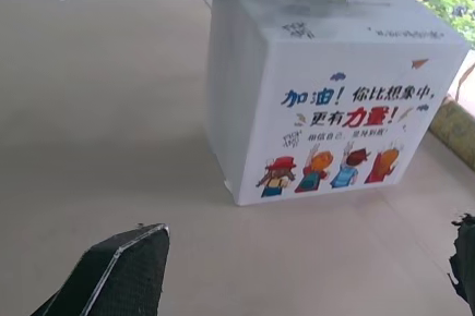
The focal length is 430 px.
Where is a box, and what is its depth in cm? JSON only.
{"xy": [330, 107], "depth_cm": 29.5}
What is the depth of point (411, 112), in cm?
32.3
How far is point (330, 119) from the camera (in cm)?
30.2
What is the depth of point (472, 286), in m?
0.09
